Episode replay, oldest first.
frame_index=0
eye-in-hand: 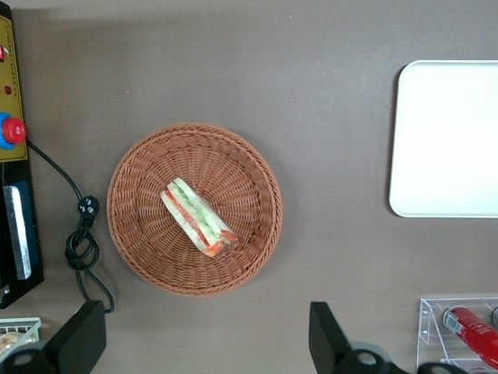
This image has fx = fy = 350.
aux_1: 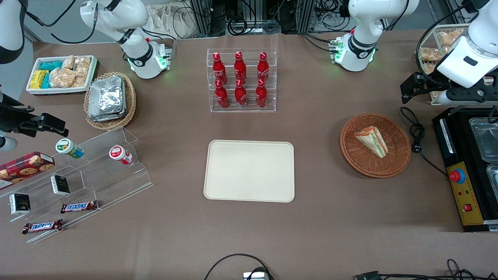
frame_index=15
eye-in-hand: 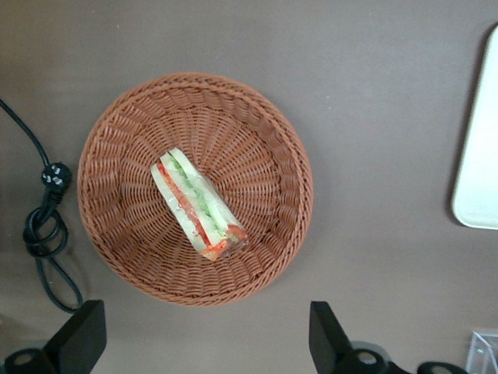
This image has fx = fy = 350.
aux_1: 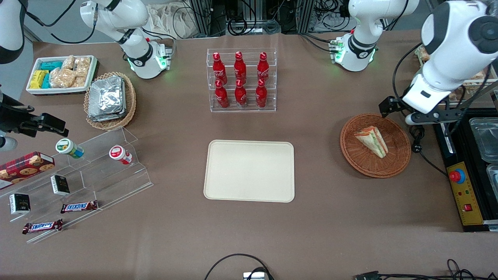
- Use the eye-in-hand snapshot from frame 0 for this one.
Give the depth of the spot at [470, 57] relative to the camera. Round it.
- about 59 cm
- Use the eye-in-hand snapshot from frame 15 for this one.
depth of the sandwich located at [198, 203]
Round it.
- about 39 cm
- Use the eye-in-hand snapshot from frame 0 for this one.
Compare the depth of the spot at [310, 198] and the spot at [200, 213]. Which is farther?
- the spot at [310, 198]
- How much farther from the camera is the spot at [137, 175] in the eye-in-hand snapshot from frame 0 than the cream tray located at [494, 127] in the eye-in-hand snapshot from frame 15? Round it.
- 14 cm
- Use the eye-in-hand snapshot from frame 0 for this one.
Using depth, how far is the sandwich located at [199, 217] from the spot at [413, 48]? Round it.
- about 45 cm
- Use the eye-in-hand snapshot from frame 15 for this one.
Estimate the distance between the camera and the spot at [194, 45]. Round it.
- about 45 cm
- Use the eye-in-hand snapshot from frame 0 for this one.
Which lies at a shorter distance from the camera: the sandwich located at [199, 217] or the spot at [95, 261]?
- the sandwich located at [199, 217]
